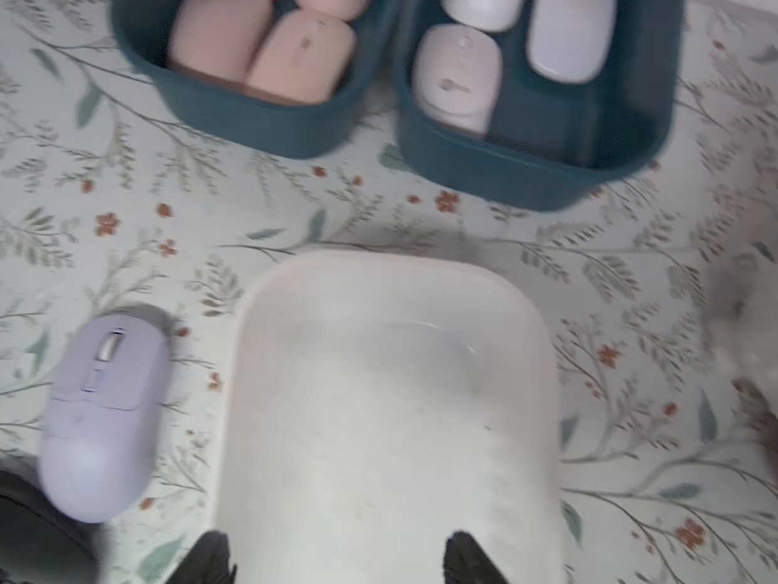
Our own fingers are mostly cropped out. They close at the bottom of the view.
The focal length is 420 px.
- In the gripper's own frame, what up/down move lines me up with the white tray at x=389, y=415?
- In the gripper's own frame, the vertical correction needed to align with the white tray at x=389, y=415 is 81 mm down.
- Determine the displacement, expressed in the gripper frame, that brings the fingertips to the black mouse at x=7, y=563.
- Travel 169 mm left, 113 mm down and 77 mm forward.
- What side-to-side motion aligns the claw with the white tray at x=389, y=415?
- About 32 mm right, I think.
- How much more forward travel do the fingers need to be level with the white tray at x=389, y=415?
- Roughly 150 mm.
